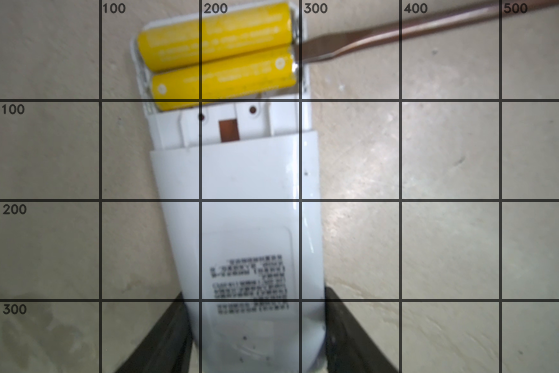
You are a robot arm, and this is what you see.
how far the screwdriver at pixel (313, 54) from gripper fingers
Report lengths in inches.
3.6
